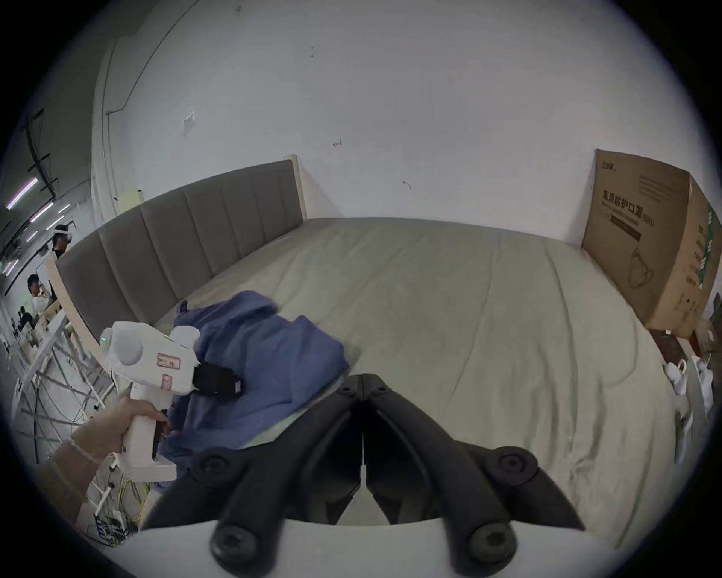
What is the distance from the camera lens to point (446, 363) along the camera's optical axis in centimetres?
30.9

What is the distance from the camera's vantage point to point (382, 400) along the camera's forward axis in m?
0.082

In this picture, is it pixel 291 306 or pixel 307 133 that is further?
pixel 307 133

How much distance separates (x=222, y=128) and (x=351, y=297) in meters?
1.575

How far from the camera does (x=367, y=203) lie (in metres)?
1.018

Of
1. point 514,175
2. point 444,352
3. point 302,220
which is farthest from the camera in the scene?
point 302,220

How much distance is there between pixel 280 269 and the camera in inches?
25.00

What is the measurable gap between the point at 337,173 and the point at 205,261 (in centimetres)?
74.2

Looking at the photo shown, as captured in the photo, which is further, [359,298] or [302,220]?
[302,220]

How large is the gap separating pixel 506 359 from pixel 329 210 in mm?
1077

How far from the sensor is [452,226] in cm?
83.4

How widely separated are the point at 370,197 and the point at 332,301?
716mm

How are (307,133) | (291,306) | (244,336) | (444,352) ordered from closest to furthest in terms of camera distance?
(444,352) → (244,336) → (291,306) → (307,133)

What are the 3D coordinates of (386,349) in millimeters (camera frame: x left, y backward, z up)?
(-43, -350, -101)

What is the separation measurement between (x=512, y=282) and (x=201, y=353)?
29.28 inches

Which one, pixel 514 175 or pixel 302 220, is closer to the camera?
pixel 514 175

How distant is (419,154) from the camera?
0.792m

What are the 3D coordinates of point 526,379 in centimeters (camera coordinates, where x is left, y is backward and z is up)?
(-26.2, -25.2, -14.3)

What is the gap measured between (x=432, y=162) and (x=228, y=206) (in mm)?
860

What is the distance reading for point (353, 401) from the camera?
0.084 metres

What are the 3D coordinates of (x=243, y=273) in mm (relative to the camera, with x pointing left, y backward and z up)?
(396, -650, 54)

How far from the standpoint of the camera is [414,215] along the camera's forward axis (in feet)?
3.167

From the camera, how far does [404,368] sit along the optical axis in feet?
1.030
